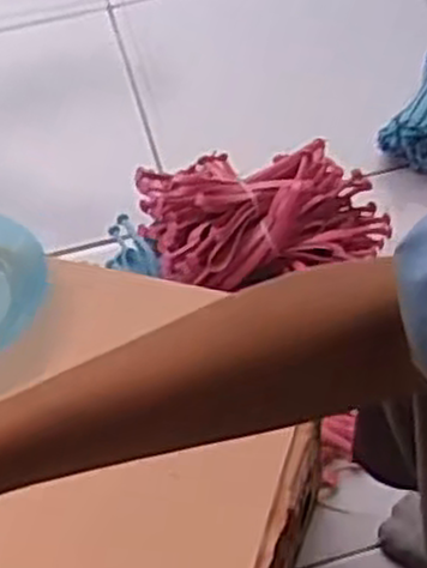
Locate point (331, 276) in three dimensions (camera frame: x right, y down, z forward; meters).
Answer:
(0.050, -0.003, 0.395)

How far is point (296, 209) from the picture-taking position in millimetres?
876

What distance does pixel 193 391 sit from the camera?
0.38 meters

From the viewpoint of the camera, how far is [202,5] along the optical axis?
1236mm

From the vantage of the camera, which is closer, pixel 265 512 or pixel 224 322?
pixel 224 322

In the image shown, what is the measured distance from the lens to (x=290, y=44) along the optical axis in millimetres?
1331

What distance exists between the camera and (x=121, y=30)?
1244 mm

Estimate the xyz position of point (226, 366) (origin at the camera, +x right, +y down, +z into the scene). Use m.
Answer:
(0.005, 0.033, 0.381)

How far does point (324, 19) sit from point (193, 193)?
0.55 metres

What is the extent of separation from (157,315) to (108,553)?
18.5cm

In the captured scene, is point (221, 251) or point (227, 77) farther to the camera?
point (227, 77)

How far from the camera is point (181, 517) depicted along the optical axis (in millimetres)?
533

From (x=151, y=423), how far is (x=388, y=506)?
44.9cm

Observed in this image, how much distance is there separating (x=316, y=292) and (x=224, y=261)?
0.48m

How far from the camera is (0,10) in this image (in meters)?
1.63

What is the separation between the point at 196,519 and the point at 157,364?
18.2cm

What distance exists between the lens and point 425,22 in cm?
134.7

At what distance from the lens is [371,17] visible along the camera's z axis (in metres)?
1.31

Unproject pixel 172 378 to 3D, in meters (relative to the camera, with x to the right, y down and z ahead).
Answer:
(-0.016, 0.038, 0.379)

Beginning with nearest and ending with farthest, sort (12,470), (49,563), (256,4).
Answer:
(12,470), (49,563), (256,4)

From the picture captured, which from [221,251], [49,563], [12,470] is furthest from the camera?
[221,251]

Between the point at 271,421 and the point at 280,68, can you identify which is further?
the point at 280,68

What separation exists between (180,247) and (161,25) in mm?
507
